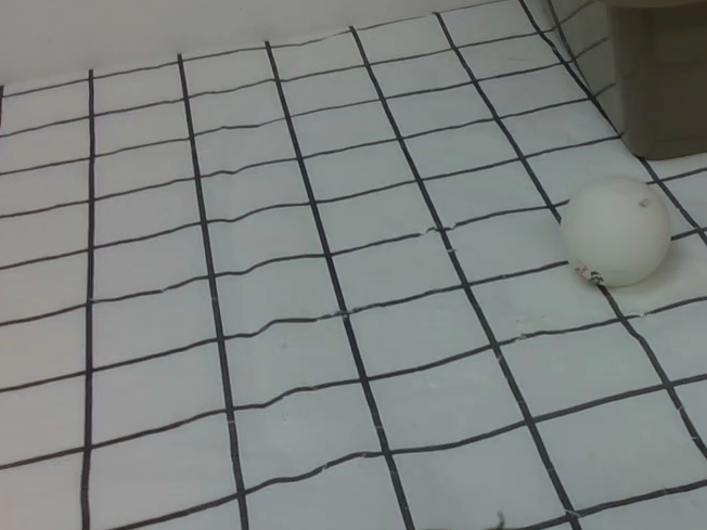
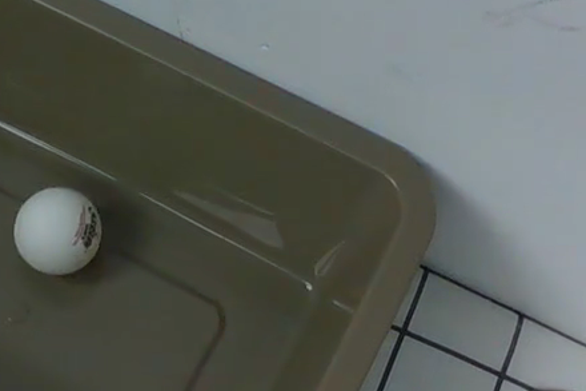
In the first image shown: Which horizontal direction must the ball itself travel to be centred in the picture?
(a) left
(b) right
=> a
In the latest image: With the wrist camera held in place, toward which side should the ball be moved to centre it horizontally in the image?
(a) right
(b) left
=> a
